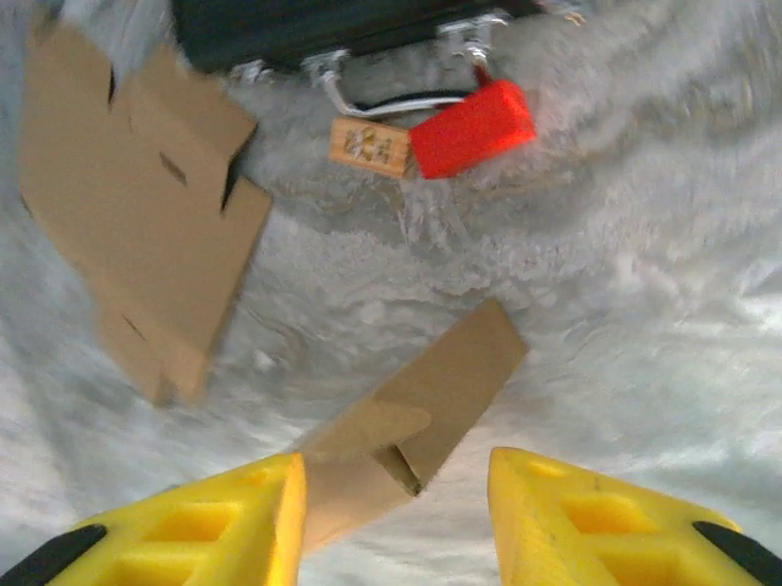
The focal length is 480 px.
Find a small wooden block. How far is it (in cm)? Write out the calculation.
Position in the image: (375, 147)
Opposite edges: (366, 167), (377, 123)
Span in pixels = √((377 - 366)² + (167 - 123)²) = 45 px
Real span ≈ 2.8 cm
Depth = focal length · real span / span in pixels = 480 · 2.8 / 45 = 29.9 cm
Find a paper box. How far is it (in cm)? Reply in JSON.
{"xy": [131, 186], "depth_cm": 46.1}
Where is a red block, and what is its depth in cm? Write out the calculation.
Position in the image: (490, 122)
Opposite edges: (415, 155), (526, 104)
Span in pixels = √((526 - 415)² + (155 - 104)²) = 122 px
Real span ≈ 6.4 cm
Depth = focal length · real span / span in pixels = 480 · 6.4 / 122 = 25.2 cm
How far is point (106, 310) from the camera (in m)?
0.547
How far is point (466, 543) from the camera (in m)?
0.345
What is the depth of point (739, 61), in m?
0.208
